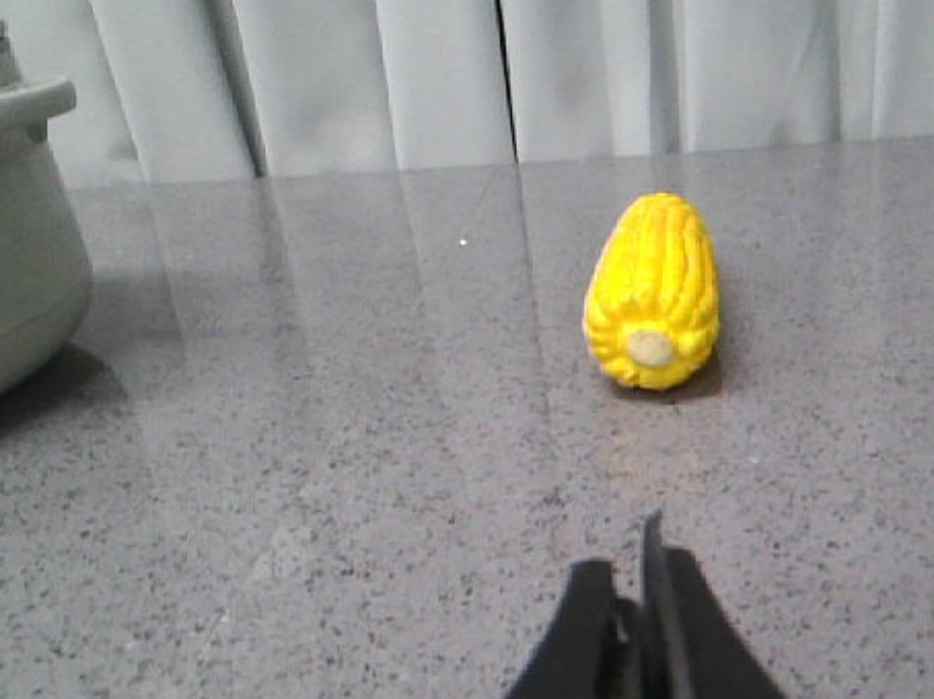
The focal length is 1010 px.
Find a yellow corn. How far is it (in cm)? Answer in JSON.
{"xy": [653, 297], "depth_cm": 36.0}
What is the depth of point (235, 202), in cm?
71.1
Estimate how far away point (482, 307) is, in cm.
48.1
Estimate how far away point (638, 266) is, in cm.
37.9
